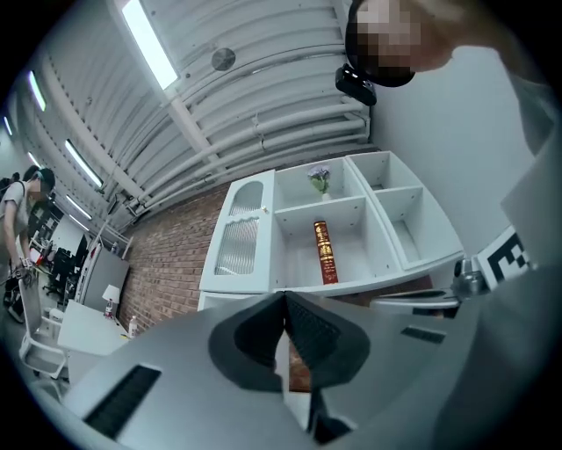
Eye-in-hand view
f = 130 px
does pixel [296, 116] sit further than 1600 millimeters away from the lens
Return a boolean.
false

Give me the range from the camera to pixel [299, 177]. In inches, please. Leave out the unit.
30

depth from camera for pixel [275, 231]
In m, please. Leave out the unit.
0.54

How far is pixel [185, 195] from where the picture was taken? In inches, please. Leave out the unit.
68

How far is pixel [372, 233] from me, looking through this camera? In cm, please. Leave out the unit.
46

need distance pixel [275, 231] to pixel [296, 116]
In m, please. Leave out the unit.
1.05

